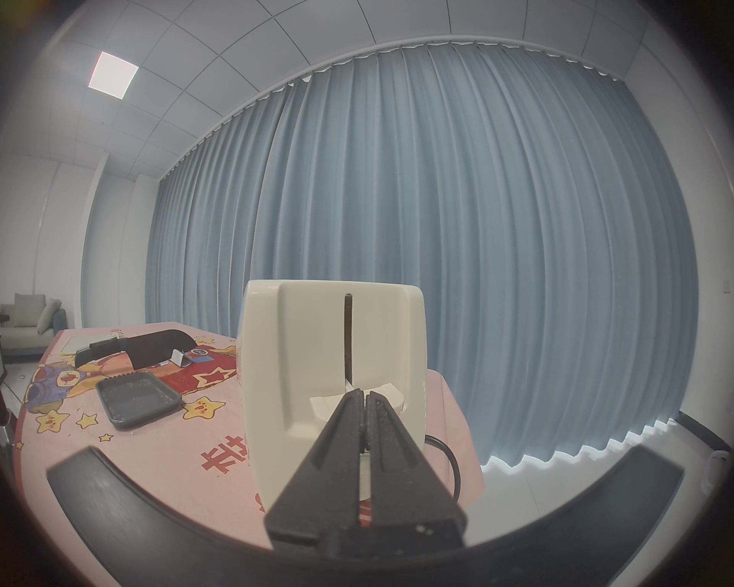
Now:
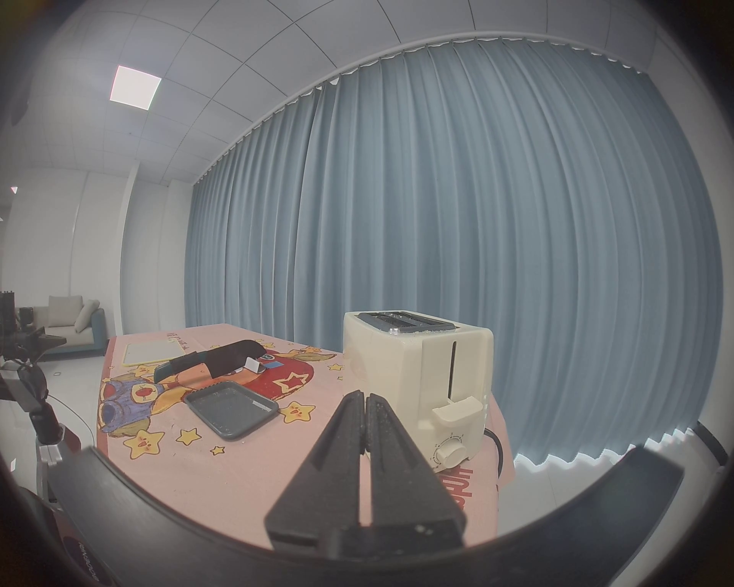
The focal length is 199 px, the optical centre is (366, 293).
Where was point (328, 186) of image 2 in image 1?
[289, 180]
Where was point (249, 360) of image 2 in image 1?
[175, 352]
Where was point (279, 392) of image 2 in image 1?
[194, 386]
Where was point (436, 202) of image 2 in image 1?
[397, 196]
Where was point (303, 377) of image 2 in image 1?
[227, 372]
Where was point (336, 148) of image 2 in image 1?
[300, 142]
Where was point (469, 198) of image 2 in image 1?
[431, 192]
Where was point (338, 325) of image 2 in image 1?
hidden
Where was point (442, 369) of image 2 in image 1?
[322, 335]
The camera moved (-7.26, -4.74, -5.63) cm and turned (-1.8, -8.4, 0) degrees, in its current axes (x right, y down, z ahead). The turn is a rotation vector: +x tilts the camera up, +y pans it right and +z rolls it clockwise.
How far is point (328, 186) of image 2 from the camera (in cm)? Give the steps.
Match in image 1: (289, 180)
Lens distortion: too large to triangulate
Depth by eye ≈ 121.0 cm
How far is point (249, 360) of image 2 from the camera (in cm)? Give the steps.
Match in image 1: (175, 352)
Lens distortion: too large to triangulate
Depth by eye ≈ 42.5 cm
